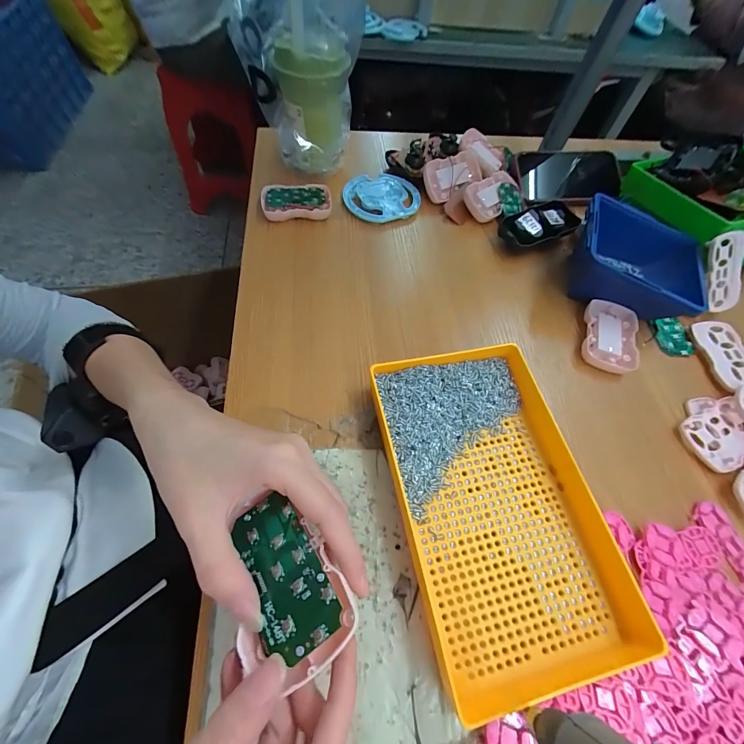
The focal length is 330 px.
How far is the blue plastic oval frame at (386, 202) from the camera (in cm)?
46.6
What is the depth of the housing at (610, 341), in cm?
37.8
